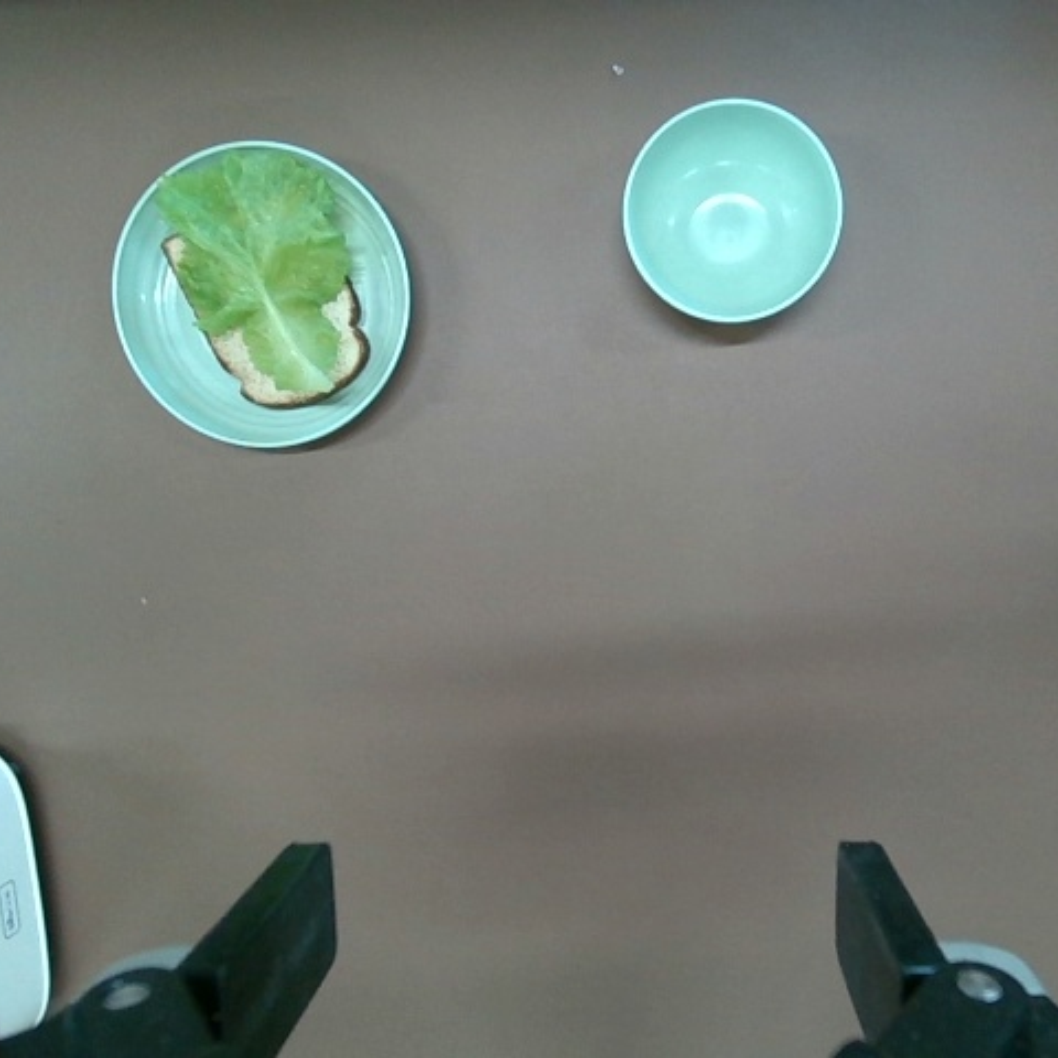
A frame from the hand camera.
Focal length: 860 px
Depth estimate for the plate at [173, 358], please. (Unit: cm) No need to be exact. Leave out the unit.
58
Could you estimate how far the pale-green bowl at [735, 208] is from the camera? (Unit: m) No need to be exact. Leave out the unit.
0.56
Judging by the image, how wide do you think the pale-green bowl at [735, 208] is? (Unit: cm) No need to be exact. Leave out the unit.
13
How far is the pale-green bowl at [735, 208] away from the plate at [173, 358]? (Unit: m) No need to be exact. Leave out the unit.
0.39
